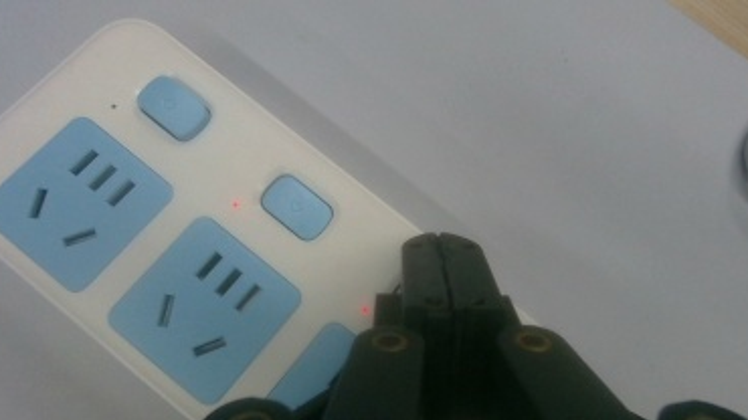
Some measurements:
> Cropping in from just one edge, from which edge, top or bottom, would the power strip at (170, 215) survive longer than the blue button at (172, 106)?
top
> If a horizontal line swept up the image from its bottom edge, which would it touch first, the power strip at (170, 215) or the blue button at (172, 106)?
the power strip
